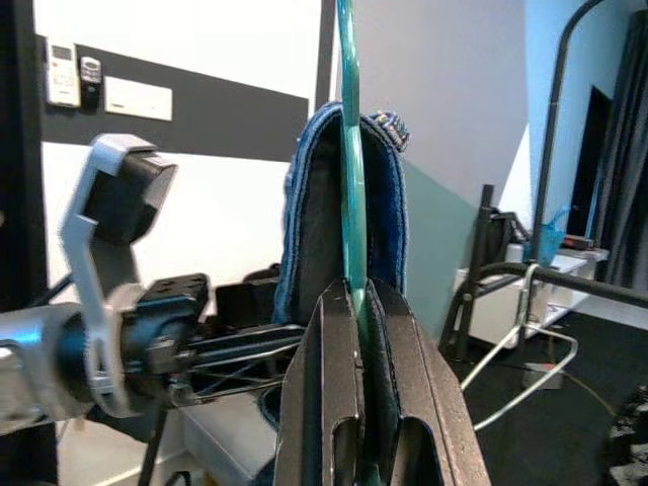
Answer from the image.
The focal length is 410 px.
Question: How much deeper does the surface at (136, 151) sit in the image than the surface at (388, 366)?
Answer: Roughly 9.6 cm.

